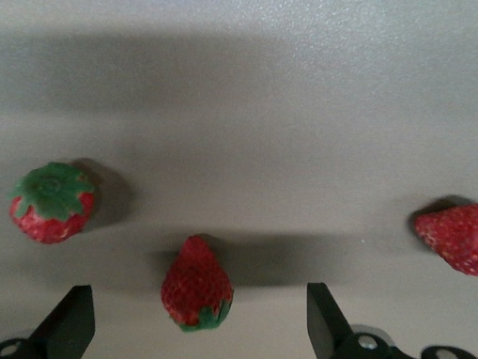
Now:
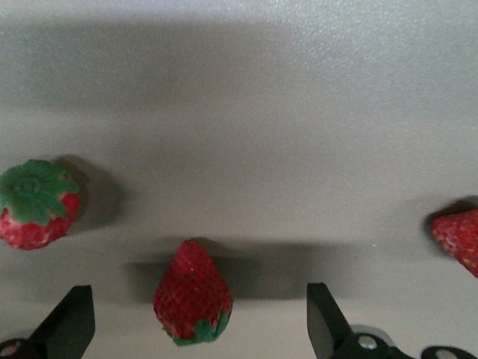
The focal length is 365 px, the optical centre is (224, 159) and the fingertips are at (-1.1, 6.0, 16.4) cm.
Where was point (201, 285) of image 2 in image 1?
[204, 276]
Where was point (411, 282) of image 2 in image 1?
[397, 274]
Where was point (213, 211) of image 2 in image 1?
[216, 209]
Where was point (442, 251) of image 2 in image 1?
[424, 245]
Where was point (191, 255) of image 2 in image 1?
[195, 249]
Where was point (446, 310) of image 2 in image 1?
[430, 300]
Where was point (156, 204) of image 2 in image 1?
[163, 202]
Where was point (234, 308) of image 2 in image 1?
[234, 297]
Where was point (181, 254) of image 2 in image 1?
[186, 248]
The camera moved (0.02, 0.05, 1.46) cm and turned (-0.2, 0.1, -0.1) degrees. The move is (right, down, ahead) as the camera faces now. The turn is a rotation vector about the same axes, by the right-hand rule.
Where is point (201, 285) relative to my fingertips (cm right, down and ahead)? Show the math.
Match in image 1: (204, 276)
Lens distortion: small, but the shift is too small to rely on once the turn is undone
Depth ≈ 13.9 cm
Right of the camera = (x − centre x) × depth ÷ focal length = (201 − 224) × 13.9 ÷ 365 = -0.9 cm
Down from the camera = (y − centre y) × depth ÷ focal length = (285 − 159) × 13.9 ÷ 365 = 4.8 cm
Offset = (right, down, depth) − fingertips = (-0.9, 4.8, 13.9) − (-1.1, 6.0, 16.4) = (0.2, -1.2, -2.5) cm
Is that point where the fingertips would close? maybe
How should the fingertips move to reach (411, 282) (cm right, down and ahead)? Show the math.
Match in image 1: (397, 274)
Lens distortion: small
With the camera's turn undone = (397, 274) rotated by (0.2, -0.1, 0.1) degrees = (396, 273)
Disparity in x = 396 − 411 = -15 px
Pixels from centre = 396 − 224 = 172 px
Depth = (focal length × move right − pixels from centre × move ahead) ÷ disparity = (365 × 0.02 − 172 × 1.46) ÷ (-15) = (7.3 − 251.12) ÷ (-15) = -243.82 ÷ (-15) = 16.3 cm
Right of the camera = (x − centre x) × depth ÷ focal length = (411 − 224) × 16.3 ÷ 365 = 8.4 cm
Down from the camera = (y − centre y) × depth ÷ focal length = (282 − 159) × 16.3 ÷ 365 = 5.5 cm
Offset = (right, down, depth) − fingertips = (8.4, 5.5, 16.3) − (-1.1, 6.0, 16.4) = (9.5, -0.5, -0.1) cm
Is that point where the fingertips would close? no
